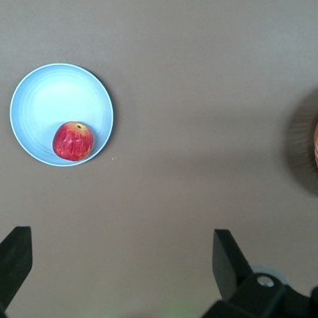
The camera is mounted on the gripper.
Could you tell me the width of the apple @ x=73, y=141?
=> 69 millimeters
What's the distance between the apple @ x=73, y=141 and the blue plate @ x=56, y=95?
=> 108 millimeters
